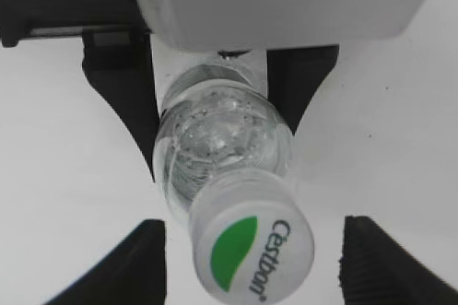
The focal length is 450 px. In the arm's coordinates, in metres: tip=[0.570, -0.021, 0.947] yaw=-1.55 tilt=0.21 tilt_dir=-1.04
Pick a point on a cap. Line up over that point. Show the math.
Cap: at (252, 252)
Where the gripper would land: (257, 253)
Offset right in the image ≈ -0.003 m
Offset up in the image ≈ 0.006 m
Image right, in the arm's axes = (cos(yaw), sin(yaw)) = (cos(-1.55), sin(-1.55)) = (0.021, -1.000)
Image up, in the arm's axes = (-sin(yaw), cos(yaw)) = (1.000, 0.021)
Move = offset right × image right + offset up × image up = -0.003 × (0.021, -1.000) + 0.006 × (1.000, 0.021) = (0.006, 0.003) m
Goal = tip + move = (0.570, -0.021) + (0.006, 0.003) = (0.576, -0.018) m
Length of the move = √(0.006² + 0.003²) = 0.007 m
Lined up before the move (within 0.02 m)? 0.007 < 0.02, so yes
